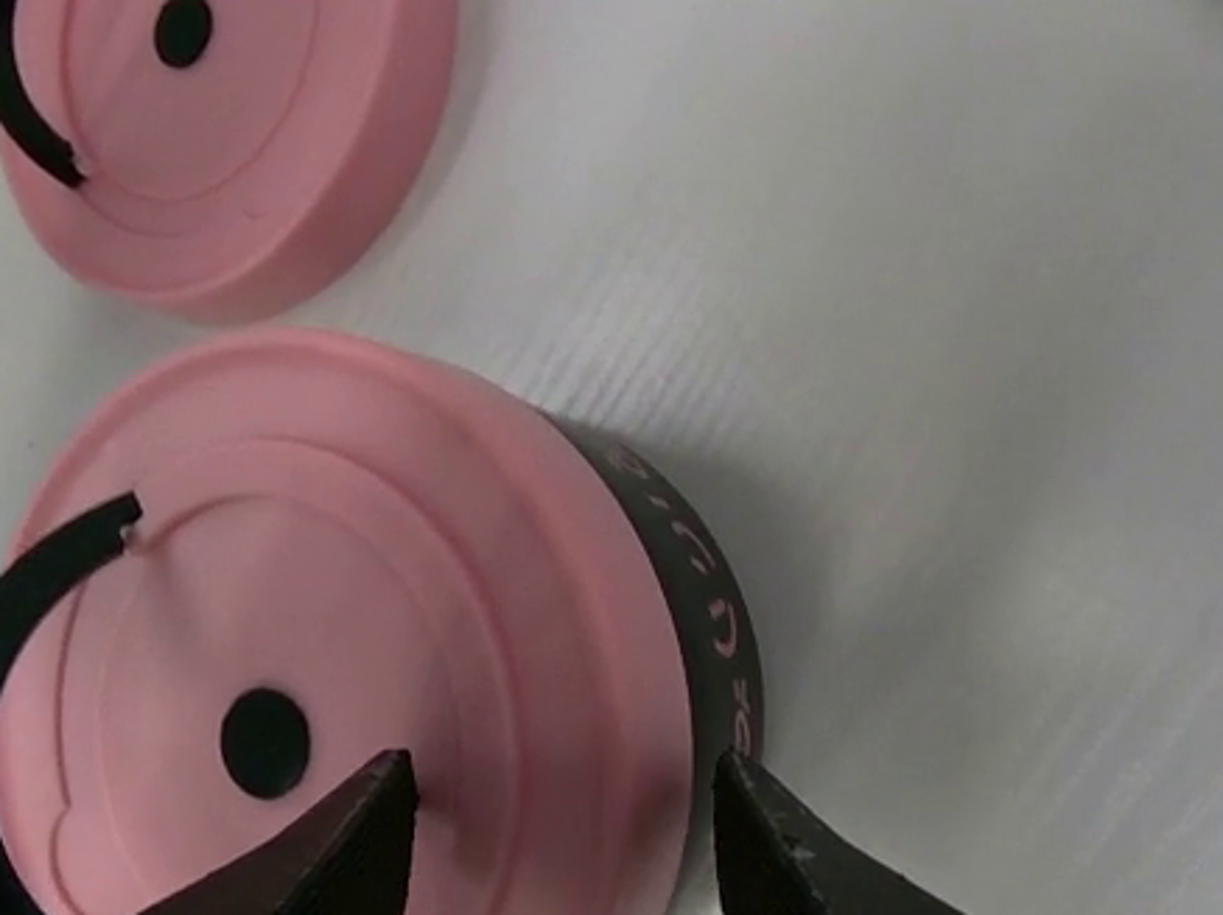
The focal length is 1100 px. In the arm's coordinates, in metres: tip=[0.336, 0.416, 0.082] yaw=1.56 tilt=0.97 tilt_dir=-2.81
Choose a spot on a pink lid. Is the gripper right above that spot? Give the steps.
Pink lid: at (451, 580)
Spot straight below the gripper: (560, 768)
Error right in the image ≈ -0.010 m
Error up in the image ≈ 0.026 m
Image right, in the arm's axes = (cos(yaw), sin(yaw)) = (cos(1.56), sin(1.56)) = (0.011, 1.000)
Image up, in the arm's axes = (-sin(yaw), cos(yaw)) = (-1.000, 0.011)
Move = error right · image right + error up · image up = -0.010 · (0.011, 1.000) + 0.026 · (-1.000, 0.011) = (-0.026, -0.010) m
Target = tip + move = (0.336, 0.416) + (-0.026, -0.010) = (0.310, 0.406) m
Length of the move = √((-0.026)² + (-0.010)²) = 0.028 m
Lined up (within 0.02 m)? 0.028 ≥ 0.02, so no
